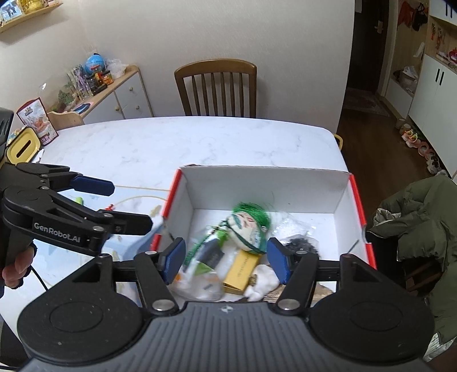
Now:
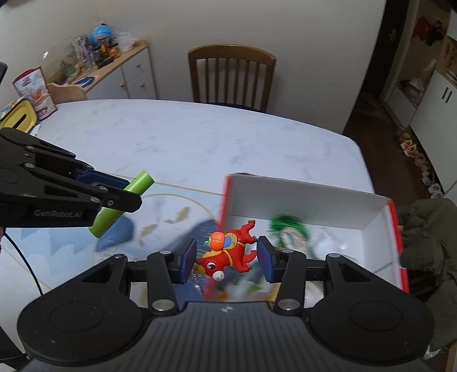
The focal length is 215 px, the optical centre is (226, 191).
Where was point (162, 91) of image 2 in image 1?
[156, 111]
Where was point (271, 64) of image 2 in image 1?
[252, 73]
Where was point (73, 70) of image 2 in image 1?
[71, 99]
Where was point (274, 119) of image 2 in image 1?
[247, 121]
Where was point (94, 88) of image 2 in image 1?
[90, 114]
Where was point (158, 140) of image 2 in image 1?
[140, 152]
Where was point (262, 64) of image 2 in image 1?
[244, 74]
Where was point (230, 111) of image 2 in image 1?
[205, 119]
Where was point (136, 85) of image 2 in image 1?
[131, 108]
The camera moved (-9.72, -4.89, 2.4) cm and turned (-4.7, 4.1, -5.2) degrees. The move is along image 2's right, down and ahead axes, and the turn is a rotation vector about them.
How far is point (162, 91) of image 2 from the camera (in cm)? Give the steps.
Match in image 1: (156, 111)
Lens distortion: too large to triangulate
Depth by eye ≈ 127.3 cm
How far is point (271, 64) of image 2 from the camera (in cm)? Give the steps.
Match in image 1: (252, 73)
Lens distortion: too large to triangulate
Depth by eye ≈ 89.4 cm
